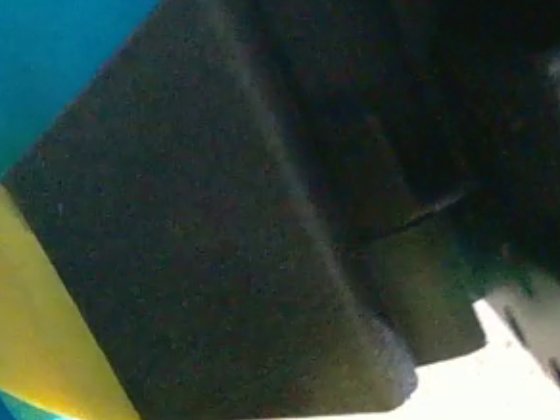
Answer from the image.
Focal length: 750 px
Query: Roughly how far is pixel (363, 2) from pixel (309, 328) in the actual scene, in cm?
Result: 3.8 cm
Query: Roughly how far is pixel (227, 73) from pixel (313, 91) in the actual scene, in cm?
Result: 1.1 cm
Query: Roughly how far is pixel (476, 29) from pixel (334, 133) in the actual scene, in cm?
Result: 2.0 cm
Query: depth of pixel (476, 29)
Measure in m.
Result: 0.074 m
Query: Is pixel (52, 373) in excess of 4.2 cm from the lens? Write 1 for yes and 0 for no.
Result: 1
